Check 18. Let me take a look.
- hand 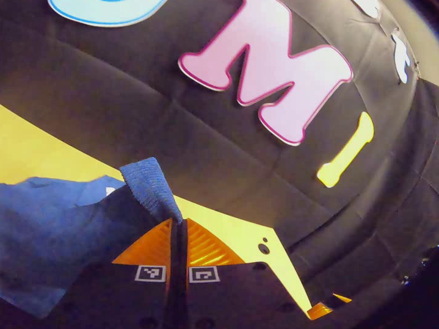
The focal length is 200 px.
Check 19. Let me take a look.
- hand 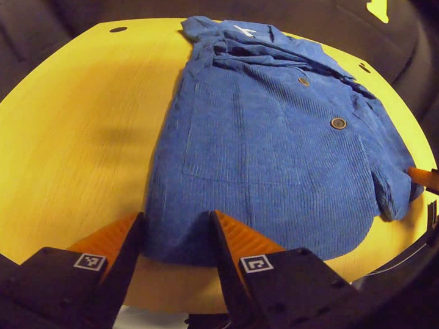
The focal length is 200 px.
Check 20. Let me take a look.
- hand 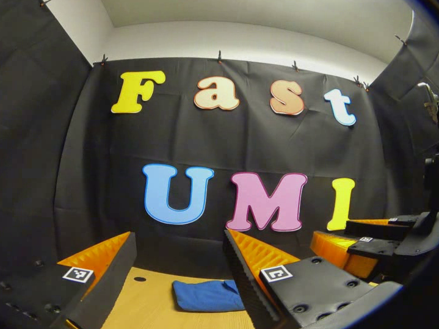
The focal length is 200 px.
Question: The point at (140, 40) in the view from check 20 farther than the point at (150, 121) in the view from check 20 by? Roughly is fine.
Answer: The gap is 320 millimeters.

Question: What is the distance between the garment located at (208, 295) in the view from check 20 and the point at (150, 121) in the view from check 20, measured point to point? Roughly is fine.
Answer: 954 millimeters

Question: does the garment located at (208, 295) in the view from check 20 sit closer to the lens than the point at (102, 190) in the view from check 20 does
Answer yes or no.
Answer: yes

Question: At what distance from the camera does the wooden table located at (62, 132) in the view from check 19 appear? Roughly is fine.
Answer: The depth is 189 millimeters.

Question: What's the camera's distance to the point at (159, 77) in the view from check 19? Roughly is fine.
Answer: Looks like 264 millimeters.

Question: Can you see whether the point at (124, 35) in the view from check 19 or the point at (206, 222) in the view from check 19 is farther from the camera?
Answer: The point at (124, 35) in the view from check 19 is further.

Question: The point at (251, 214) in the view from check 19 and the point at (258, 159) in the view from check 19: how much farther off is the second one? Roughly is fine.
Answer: Approximately 30 millimeters.

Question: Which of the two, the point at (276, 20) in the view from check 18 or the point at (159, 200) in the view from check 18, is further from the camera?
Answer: The point at (276, 20) in the view from check 18 lies farther out.

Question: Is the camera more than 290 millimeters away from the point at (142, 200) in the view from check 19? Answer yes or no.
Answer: no

